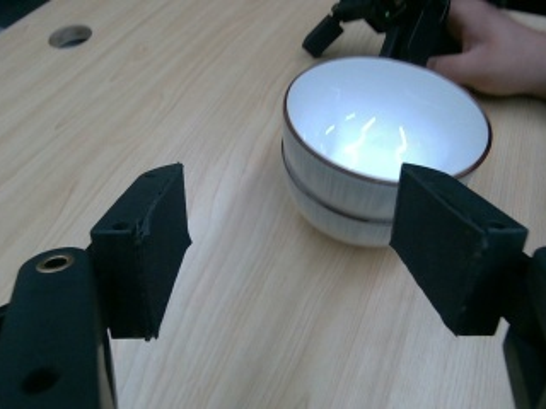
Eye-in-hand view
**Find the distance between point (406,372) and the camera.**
217 mm

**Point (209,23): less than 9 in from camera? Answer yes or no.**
No

